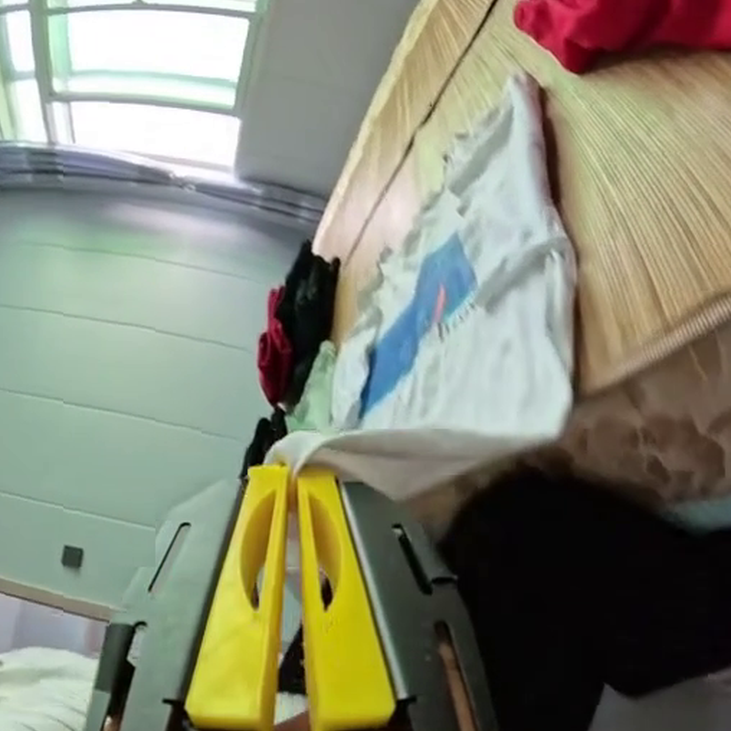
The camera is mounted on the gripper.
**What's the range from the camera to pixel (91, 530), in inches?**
About 70.6 inches.

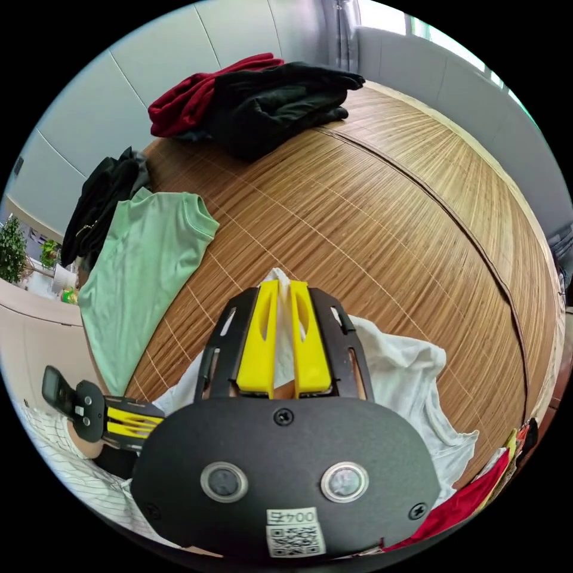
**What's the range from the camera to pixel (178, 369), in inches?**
About 8.5 inches.

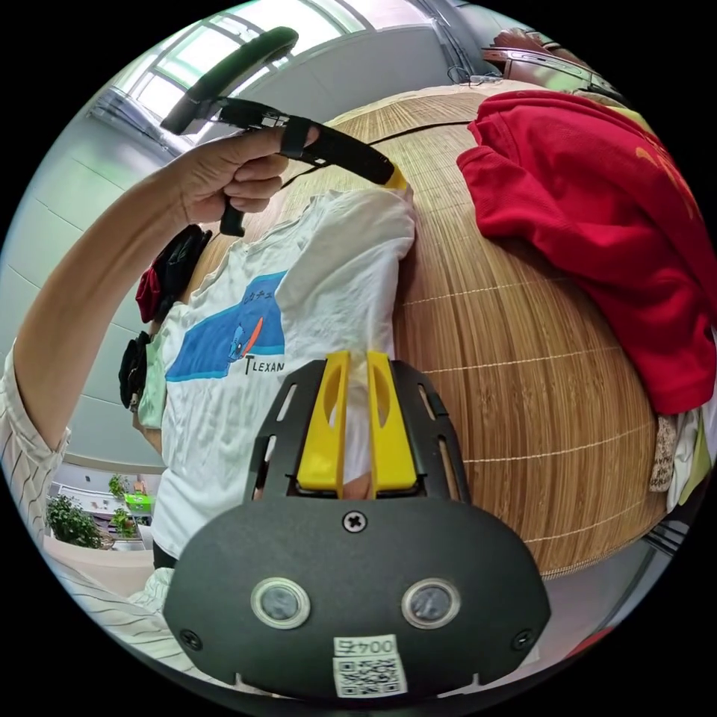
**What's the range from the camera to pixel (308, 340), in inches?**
About 9.7 inches.

